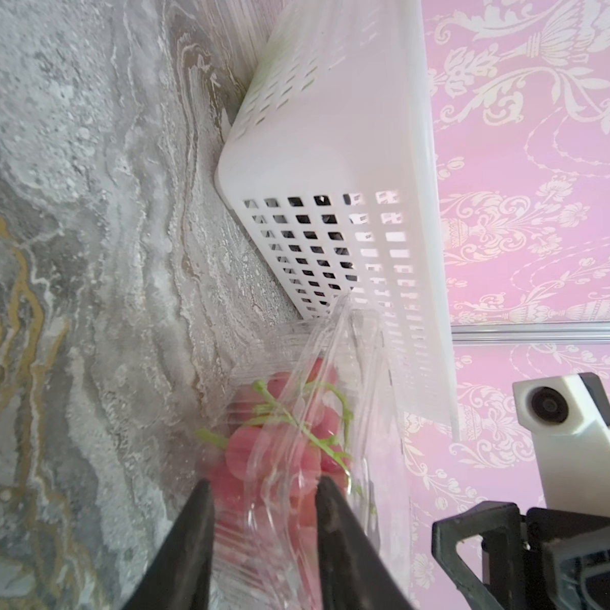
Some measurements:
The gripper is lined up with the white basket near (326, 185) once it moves 2 cm to the right and 6 cm up.
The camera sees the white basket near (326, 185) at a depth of 14 cm.
